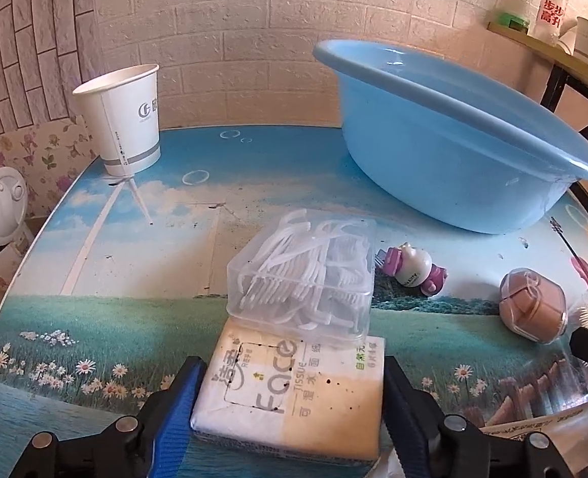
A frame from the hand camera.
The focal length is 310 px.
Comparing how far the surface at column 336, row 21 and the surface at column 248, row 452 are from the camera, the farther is the surface at column 336, row 21.
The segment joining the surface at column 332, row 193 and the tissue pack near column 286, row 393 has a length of 16.0 cm.
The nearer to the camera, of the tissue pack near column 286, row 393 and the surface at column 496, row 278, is the tissue pack near column 286, row 393.
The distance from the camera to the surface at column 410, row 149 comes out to 17.4 cm.
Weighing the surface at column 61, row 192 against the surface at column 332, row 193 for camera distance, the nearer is the surface at column 332, row 193.
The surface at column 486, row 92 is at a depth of 28.0 cm.
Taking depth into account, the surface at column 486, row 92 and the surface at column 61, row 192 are 113.1 cm apart.
